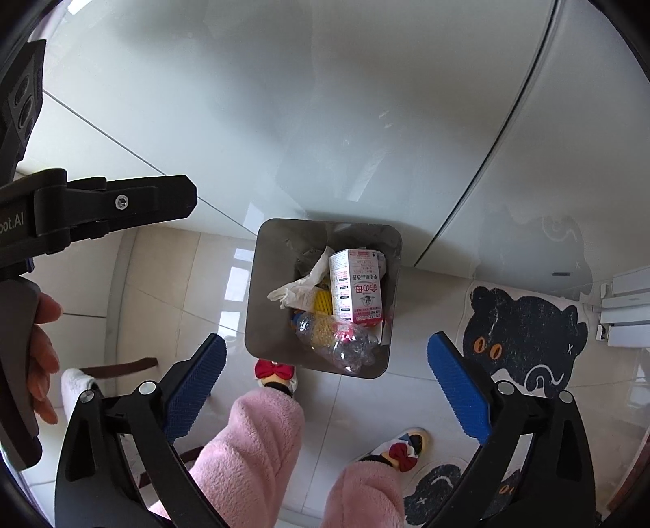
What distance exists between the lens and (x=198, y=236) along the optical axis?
825 millimetres

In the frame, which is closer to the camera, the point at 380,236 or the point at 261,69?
the point at 261,69

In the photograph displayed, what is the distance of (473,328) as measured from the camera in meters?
0.590

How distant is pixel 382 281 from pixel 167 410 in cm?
38.4

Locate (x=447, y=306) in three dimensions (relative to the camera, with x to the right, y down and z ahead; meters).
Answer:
(0.336, 0.108, 0.618)

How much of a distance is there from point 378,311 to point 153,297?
0.907 metres

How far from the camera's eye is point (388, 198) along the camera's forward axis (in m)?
0.261

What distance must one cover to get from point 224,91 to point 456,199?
224 mm

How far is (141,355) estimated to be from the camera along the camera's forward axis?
2.666ft

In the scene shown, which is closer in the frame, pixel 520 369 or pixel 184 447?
pixel 520 369

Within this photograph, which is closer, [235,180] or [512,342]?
[235,180]

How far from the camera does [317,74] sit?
0.112m

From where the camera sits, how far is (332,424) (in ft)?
2.053

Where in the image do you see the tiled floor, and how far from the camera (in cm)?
[162,284], 83.7 cm

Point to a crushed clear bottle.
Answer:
[337, 341]

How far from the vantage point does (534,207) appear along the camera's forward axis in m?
0.176

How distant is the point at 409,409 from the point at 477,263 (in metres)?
0.443

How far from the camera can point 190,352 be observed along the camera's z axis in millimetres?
765

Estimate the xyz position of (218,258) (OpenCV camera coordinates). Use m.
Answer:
(-0.355, -0.028, 0.792)

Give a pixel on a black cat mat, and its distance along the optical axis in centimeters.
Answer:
(524, 337), 54.3 centimeters
